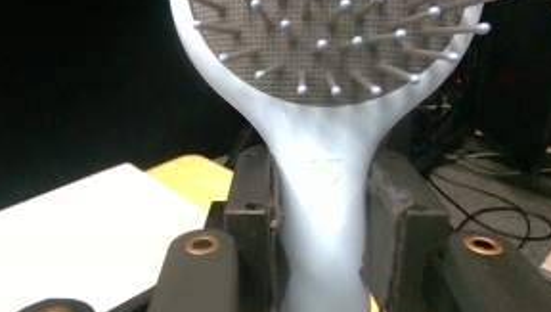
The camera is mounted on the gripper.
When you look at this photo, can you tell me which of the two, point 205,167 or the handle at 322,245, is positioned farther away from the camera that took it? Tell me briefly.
Comparing the handle at 322,245 and point 205,167, the more distant object is point 205,167.
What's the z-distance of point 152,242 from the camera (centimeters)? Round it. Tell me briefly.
The estimated depth of point 152,242 from the camera is 38 centimeters.
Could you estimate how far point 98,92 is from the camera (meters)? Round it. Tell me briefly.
Relative to the camera, point 98,92 sits at a depth of 0.79 meters.
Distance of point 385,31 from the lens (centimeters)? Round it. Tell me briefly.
The depth of point 385,31 is 9 centimeters.
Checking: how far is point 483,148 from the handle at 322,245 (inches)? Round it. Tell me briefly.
The distance separating point 483,148 and the handle at 322,245 is roughly 83 inches.
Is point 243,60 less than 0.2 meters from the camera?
Yes
